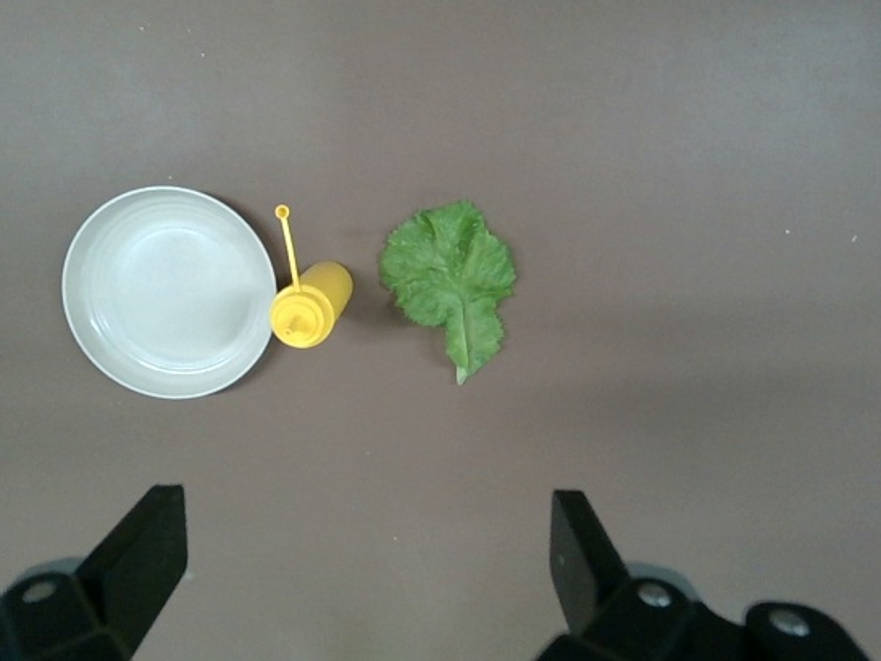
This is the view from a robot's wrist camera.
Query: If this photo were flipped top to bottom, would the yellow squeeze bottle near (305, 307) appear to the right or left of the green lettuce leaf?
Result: left
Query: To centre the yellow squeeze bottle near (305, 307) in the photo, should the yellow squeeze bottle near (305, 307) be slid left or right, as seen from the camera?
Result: right
